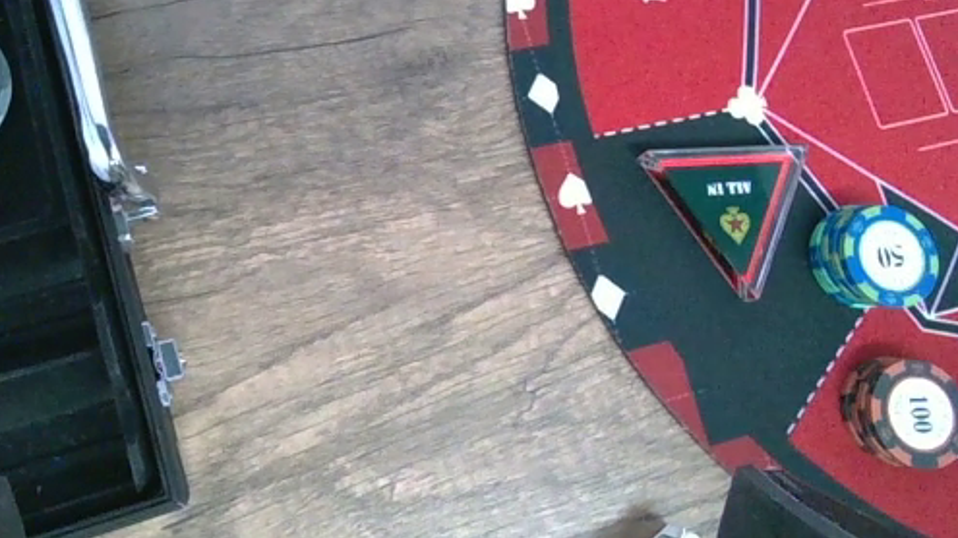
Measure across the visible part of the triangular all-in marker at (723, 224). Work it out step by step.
Actual size ≈ 5.3 cm
Edge pixels: (721, 147), (726, 279)
Size in pixels = √((726 − 721)² + (279 − 147)²) = 132 px
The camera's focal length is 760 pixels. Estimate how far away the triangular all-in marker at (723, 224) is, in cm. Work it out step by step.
Depth = focal length × actual size / size in pixels = 760 × 5.3 / 132 = 30.5 cm
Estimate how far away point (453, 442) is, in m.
0.273
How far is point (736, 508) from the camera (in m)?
0.091
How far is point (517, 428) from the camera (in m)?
0.276
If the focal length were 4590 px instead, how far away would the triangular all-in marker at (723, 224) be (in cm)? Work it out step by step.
Depth = focal length × actual size / size in pixels = 4590 × 5.3 / 132 = 184.3 cm
